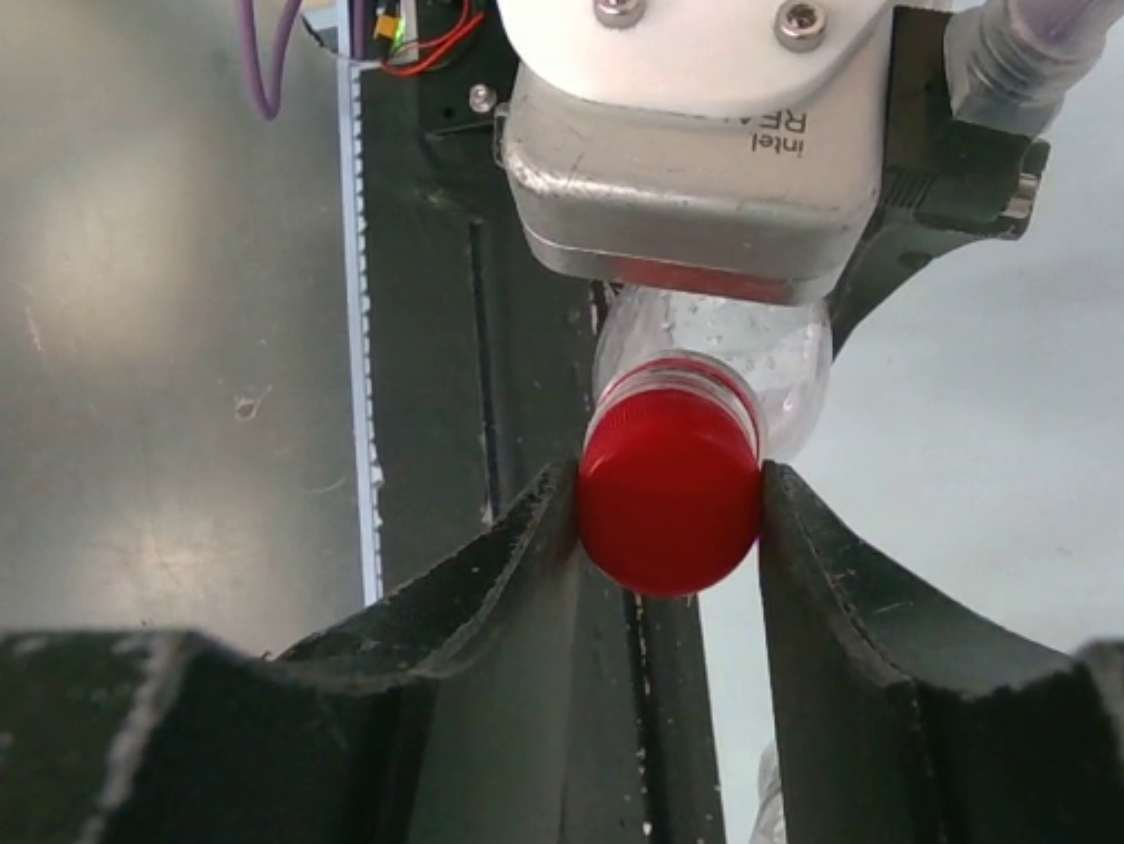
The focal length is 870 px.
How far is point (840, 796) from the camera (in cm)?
6.4
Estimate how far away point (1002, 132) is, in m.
0.093
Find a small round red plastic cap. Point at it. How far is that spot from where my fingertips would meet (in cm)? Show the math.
Where the fingertips would meet: pixel (670, 478), depth: about 14.9 cm
Small round red plastic cap: pixel (671, 473), depth: about 13.2 cm
Ahead = object depth - fingertip depth = 13.2 - 14.9 = -1.7 cm
Right of the fingertips: about 0.0 cm
Down from the fingertips: about -0.3 cm
Total distance = sqrt(ahead^2 + right^2 + down^2) = sqrt((-1.7)^2 + 0.0^2 + (-0.3)^2) = 1.7 cm
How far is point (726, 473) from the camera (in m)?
0.132
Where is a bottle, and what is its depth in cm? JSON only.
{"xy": [708, 384], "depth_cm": 14.9}
